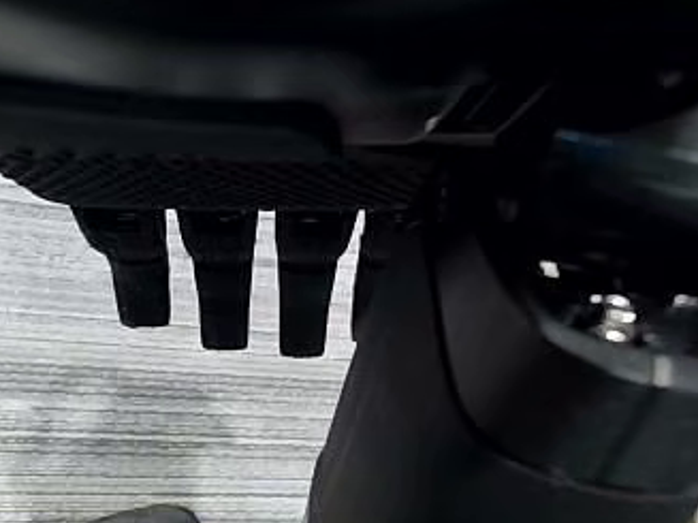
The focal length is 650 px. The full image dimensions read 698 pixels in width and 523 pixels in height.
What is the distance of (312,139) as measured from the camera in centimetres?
6.5

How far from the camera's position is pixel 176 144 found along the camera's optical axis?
67 millimetres

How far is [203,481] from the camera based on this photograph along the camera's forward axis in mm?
534

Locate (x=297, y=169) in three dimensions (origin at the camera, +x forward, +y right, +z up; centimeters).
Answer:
(8.0, -0.6, 1.1)

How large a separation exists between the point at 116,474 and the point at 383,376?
1.708 feet

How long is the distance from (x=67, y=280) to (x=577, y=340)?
1.838 feet

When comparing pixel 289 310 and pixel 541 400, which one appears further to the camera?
pixel 289 310

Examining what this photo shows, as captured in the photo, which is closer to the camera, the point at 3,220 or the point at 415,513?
the point at 415,513

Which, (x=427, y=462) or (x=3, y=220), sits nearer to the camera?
(x=427, y=462)

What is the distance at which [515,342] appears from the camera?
0.165 ft

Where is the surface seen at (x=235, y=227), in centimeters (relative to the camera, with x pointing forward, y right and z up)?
(13.1, -2.3, 0.7)

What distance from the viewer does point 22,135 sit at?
6.5cm

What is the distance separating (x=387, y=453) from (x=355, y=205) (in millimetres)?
37

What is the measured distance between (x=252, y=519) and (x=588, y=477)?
1.771 ft

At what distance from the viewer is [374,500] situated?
0.061 m

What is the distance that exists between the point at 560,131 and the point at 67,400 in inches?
21.21

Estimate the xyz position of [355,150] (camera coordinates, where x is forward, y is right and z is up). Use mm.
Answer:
(69, 1, 12)

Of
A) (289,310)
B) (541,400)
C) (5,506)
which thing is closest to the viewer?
(541,400)

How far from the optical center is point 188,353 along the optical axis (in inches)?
22.08

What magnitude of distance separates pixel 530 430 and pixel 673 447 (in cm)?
1.0

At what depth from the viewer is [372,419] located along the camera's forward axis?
6.2 cm

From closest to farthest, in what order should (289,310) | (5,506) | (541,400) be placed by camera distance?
(541,400)
(289,310)
(5,506)

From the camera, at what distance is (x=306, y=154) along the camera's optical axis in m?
0.068
